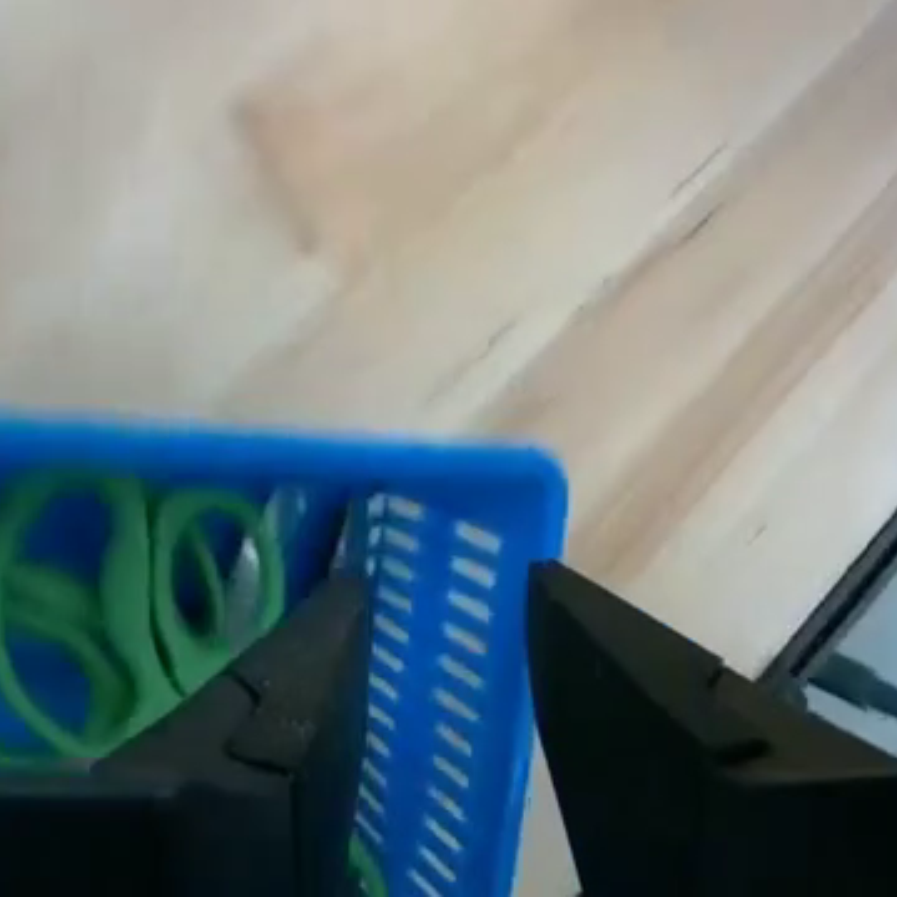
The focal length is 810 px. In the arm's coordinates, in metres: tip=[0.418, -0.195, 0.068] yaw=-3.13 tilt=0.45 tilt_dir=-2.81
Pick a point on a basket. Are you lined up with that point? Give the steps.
Basket: pixel (454, 507)
Going straight down, the gripper lands at: (281, 481)
Gap right in the picture: about 0.029 m
Gap up in the picture: about -0.002 m
Picture right, in the arm's axes = (cos(yaw), sin(yaw)) = (cos(-3.13), sin(-3.13)) = (-1.000, -0.012)
Picture up, in the arm's axes = (-sin(yaw), cos(yaw)) = (0.012, -1.000)
Move = gap right * picture right + gap up * picture up = 0.029 * (-1.000, -0.012) + (-0.002) * (0.012, -1.000) = (-0.029, 0.002) m
Goal = tip + move = (0.418, -0.195) + (-0.029, 0.002) = (0.389, -0.193) m
Length of the move = sqrt((-0.029)^2 + 0.002^2) = 0.029 m
Lined up (within 0.02 m)? 0.029 >= 0.02, so no
